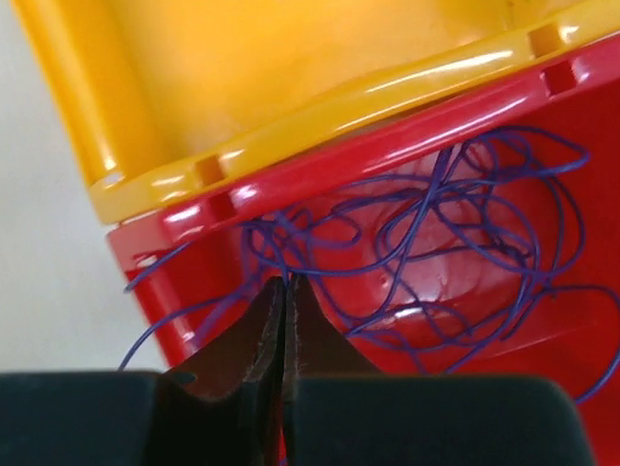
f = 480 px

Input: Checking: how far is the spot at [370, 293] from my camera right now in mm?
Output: Approximately 201 mm
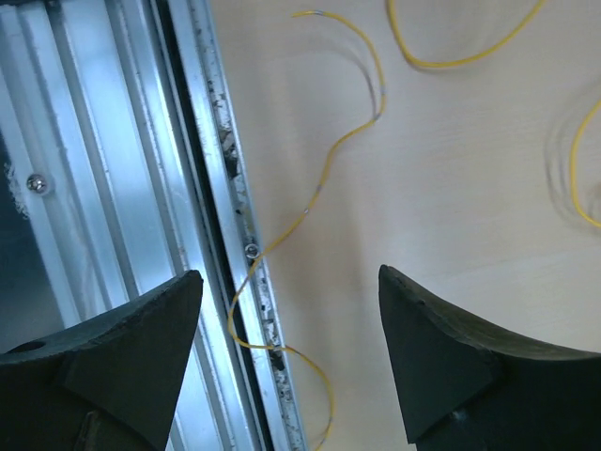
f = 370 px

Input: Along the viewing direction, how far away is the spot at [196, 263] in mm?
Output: Approximately 200 mm
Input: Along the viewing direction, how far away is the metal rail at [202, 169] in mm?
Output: Approximately 194 mm
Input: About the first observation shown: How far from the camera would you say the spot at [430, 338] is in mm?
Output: Approximately 203 mm
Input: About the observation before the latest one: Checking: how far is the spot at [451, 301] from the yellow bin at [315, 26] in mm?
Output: Approximately 123 mm
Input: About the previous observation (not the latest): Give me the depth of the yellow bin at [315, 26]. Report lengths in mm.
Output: Approximately 184 mm
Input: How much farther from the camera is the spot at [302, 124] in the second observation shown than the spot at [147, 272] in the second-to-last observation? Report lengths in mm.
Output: 26 mm
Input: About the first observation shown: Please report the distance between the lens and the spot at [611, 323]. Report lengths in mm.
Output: Approximately 182 mm
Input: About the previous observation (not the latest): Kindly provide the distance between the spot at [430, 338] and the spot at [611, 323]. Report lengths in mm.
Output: Approximately 67 mm
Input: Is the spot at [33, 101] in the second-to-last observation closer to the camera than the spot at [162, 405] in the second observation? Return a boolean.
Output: False
